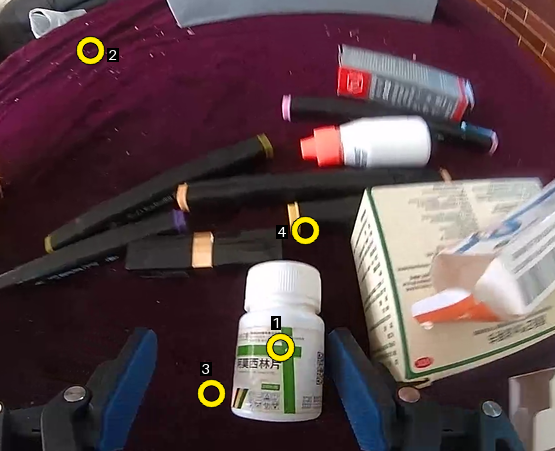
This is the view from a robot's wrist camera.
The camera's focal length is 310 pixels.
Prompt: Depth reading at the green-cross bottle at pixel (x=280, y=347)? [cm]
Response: About 9.3 centimetres

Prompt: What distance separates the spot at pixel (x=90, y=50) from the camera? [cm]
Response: About 28.7 centimetres

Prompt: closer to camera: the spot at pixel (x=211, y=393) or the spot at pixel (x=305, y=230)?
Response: The spot at pixel (x=211, y=393)

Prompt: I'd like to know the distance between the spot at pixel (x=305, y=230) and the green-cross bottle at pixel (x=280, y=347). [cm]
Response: About 6.5 centimetres

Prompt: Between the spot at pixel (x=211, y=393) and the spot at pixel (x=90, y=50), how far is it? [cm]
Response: About 39.8 centimetres

